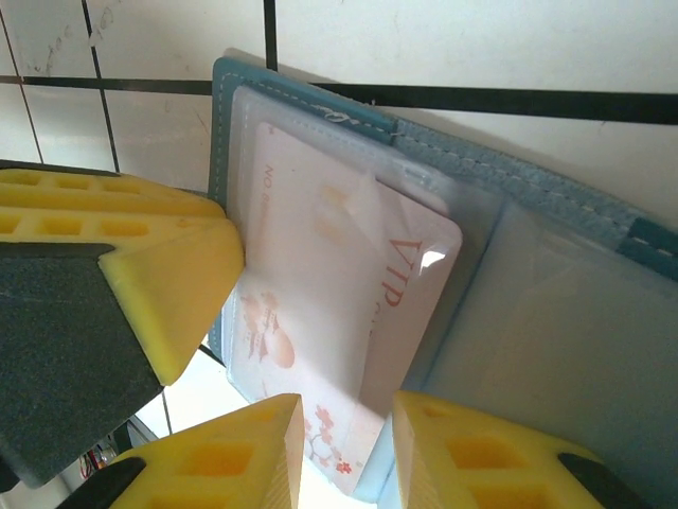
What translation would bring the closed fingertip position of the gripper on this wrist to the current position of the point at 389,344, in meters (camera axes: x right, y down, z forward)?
(0.009, -0.017, -0.005)

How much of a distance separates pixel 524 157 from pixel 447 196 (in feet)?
0.04

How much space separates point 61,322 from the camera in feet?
0.26

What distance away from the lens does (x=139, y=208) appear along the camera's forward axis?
0.11 m

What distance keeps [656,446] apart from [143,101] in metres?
0.16

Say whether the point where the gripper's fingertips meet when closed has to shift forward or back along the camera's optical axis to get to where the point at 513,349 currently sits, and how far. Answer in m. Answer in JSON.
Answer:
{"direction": "back", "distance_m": 0.018}

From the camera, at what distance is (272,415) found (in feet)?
0.26

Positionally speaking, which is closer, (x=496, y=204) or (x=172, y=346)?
(x=496, y=204)

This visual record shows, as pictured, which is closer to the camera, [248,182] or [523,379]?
[523,379]

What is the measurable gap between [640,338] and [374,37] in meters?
0.07

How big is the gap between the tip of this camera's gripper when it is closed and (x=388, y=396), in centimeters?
1.0

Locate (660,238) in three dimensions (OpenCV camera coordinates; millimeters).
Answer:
(46, -3, 59)

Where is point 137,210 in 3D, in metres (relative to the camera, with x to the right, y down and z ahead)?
(-0.052, -0.013, 0.108)

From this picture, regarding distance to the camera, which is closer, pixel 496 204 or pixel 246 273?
pixel 496 204

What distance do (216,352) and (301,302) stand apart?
0.07 m

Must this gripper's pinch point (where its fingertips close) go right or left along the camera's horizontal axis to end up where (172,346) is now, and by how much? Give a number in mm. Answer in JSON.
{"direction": "left", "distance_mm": 39}

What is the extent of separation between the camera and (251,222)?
0.11 m

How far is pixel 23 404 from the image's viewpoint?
80 millimetres

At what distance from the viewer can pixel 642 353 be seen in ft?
0.21

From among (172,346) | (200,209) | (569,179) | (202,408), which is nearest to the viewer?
(569,179)

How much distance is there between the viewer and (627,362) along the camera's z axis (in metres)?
0.06

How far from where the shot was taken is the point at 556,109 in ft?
0.21

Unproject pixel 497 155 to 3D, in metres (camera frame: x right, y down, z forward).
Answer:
(0.027, -0.018, 0.071)

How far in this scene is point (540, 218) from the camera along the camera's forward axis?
0.223ft

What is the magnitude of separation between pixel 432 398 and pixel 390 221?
0.04 metres

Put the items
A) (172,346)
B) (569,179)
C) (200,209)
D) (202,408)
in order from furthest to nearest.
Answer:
(202,408), (200,209), (172,346), (569,179)

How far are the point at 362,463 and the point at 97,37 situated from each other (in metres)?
0.17
